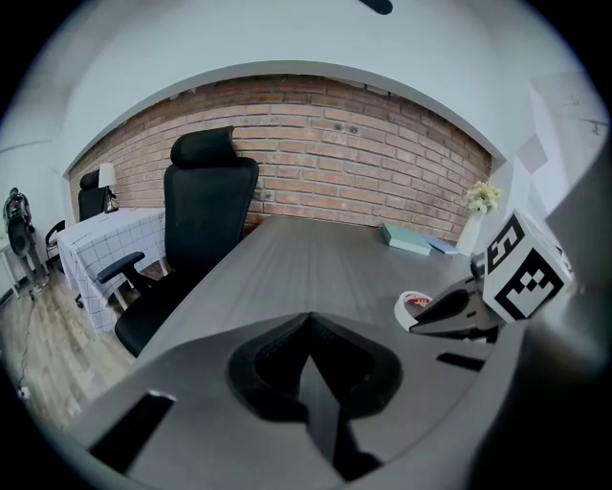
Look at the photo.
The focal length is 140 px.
how far past the table at column 316, row 259 is the black office chair at column 202, row 221, depth-wise
20.7 centimeters.
distance camera the brick wall at column 344, row 164
59.1 centimeters.
How much distance separates the camera from the spot at column 318, row 226?
59.5 centimeters.
What distance separates the brick wall at column 344, row 164 from the black office chair at column 202, row 221?
67.9 centimeters.
How much distance separates the camera from the spot at column 186, row 236?
55.3 centimeters.
Camera distance of the spot at column 295, row 183?
63.0 centimeters.
whats closer to the camera the spot at column 373, row 209 or the spot at column 417, row 242
The spot at column 417, row 242.
